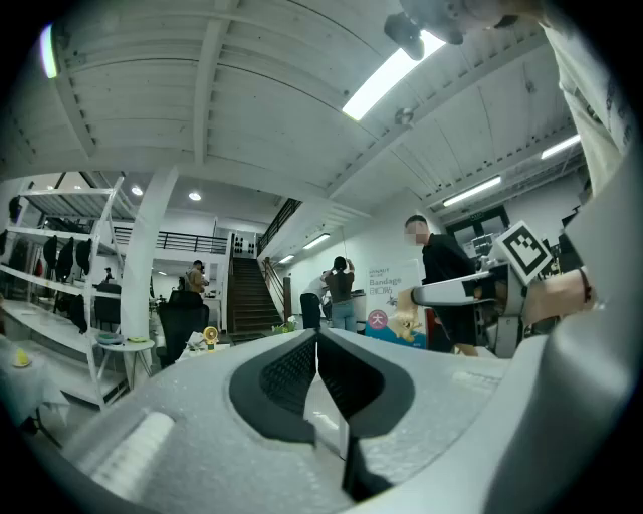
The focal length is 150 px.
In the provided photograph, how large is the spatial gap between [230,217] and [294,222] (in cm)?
511.9

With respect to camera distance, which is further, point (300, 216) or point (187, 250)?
point (187, 250)

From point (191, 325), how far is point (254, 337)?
94.6cm

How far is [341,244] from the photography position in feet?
13.216

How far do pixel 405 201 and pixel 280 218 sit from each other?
12.837ft

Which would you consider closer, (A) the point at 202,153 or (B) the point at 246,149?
(A) the point at 202,153

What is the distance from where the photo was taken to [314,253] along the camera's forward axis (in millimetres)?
4986

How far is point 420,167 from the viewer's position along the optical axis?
6.767 ft

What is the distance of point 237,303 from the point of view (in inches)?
146.29

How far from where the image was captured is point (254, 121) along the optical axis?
1315mm

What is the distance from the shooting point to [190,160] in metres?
1.452

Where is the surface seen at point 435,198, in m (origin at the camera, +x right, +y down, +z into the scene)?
(2.609, -1.268, 2.789)

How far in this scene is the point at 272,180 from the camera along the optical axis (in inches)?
82.93

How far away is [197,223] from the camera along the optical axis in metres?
6.181

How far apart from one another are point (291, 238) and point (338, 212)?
1.851m

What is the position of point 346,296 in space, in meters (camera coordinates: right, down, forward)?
(0.381, 0.582, 2.047)

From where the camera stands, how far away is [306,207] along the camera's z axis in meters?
3.268

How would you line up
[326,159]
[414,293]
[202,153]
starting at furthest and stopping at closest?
[326,159] → [202,153] → [414,293]

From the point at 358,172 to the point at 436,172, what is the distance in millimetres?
1584

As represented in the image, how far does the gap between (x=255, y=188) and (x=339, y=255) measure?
8.841 feet

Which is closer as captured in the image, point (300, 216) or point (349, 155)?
point (349, 155)

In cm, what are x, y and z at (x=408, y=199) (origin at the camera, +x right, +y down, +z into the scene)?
(173.1, -107.6, 258.8)

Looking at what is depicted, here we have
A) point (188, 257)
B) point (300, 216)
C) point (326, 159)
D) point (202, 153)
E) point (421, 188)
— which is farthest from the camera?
point (188, 257)
